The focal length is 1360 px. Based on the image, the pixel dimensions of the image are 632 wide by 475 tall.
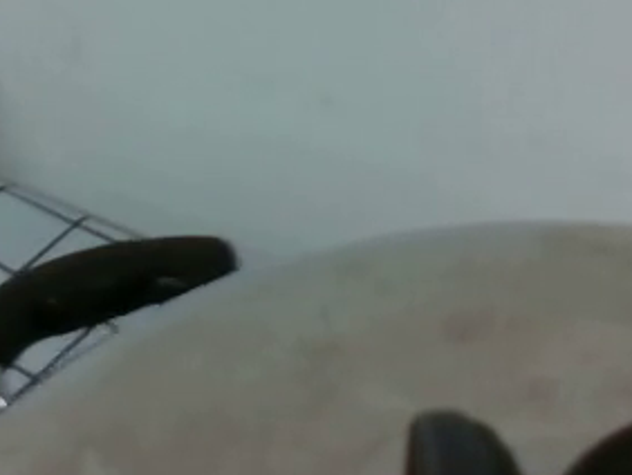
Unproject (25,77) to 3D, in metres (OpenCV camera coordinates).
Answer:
(-0.135, -0.074, 0.620)

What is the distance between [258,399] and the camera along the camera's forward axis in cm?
14.4

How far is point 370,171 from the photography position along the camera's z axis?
53.1 centimetres

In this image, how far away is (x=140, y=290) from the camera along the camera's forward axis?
35.2cm

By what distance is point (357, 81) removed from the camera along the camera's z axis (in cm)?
51.0

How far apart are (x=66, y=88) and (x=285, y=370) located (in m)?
0.480

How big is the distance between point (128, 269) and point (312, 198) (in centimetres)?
21.1

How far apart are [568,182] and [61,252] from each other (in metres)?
0.219

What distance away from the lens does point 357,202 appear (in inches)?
21.42

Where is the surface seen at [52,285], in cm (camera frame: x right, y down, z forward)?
(-6.7, 1.3, 34.6)

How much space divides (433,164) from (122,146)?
0.162 meters

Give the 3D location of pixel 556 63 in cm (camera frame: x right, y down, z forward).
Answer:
(7.9, -5.8, 45.9)

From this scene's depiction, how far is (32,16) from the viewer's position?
1.947 feet

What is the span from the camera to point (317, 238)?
568 millimetres

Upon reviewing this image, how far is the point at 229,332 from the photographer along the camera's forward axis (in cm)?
15.3

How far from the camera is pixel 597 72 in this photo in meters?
0.452
